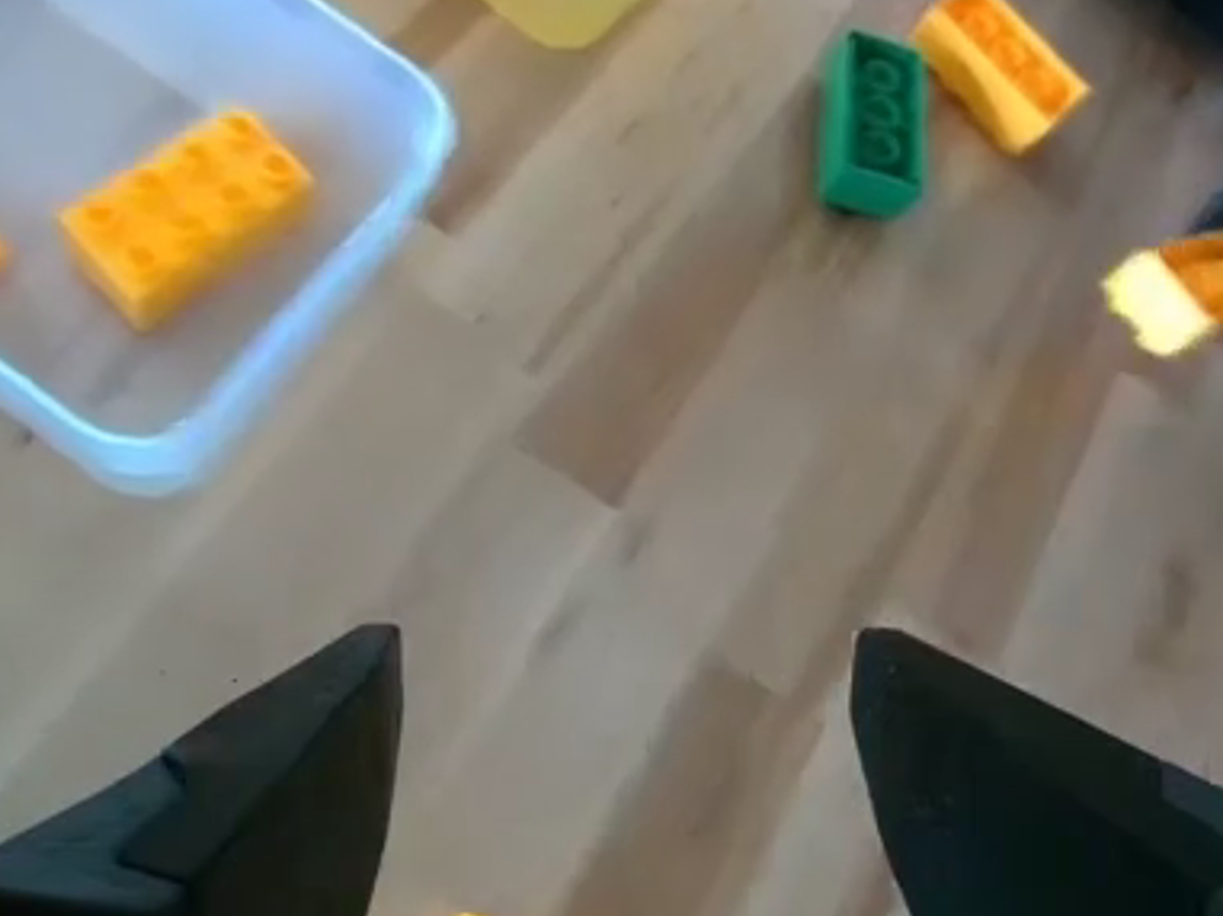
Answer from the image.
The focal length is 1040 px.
[request] If this photo were turned upside down, would the green block at (869, 174) show up to the right or left of the yellow studded plastic brick at (177, 219)?
[A] right
[B] left
[reply] B
[request] If a line-scan sensor read this frame column by column starting from the right edge, which would it capture first, the yellow studded plastic brick at (177, 219) or the green block at (869, 174)?
[A] the green block
[B] the yellow studded plastic brick
[reply] A
